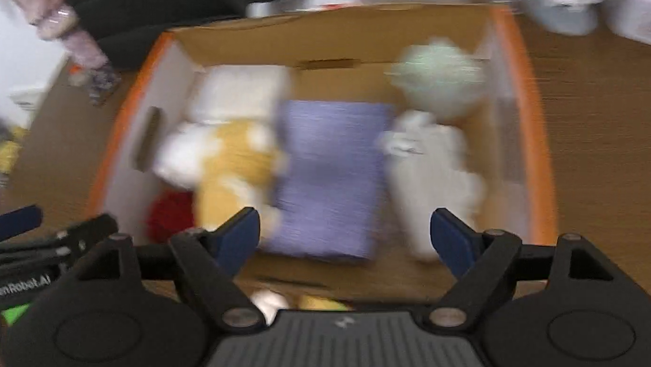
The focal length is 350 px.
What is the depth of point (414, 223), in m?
0.236
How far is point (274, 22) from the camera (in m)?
0.313
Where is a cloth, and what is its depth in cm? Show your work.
Pixel: (331, 190)
Endpoints: (287, 173), (384, 186)
Span in pixels = √((384 - 287)² + (186 - 173)²) = 98 px
Actual span ≈ 7.9 cm
Distance = focal length × actual span / span in pixels = 350 × 7.9 / 98 = 28.2 cm
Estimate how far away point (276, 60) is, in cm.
35.4
